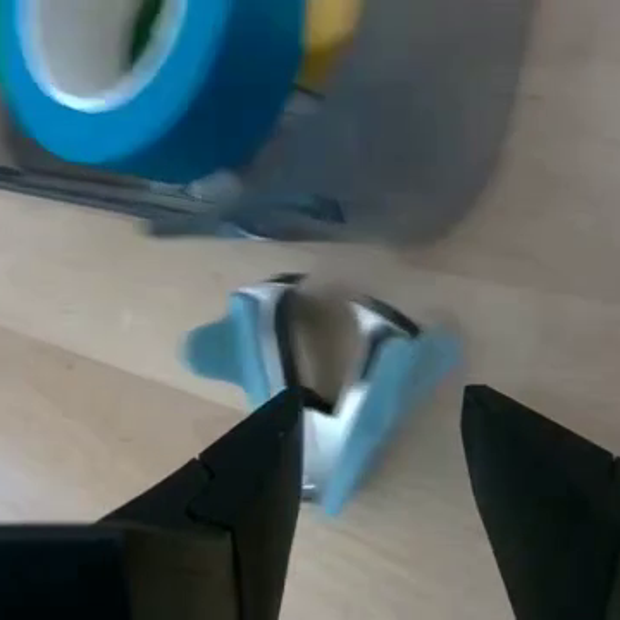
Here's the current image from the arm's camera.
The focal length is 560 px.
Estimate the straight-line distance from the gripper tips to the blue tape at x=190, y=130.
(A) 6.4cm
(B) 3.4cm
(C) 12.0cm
(A)

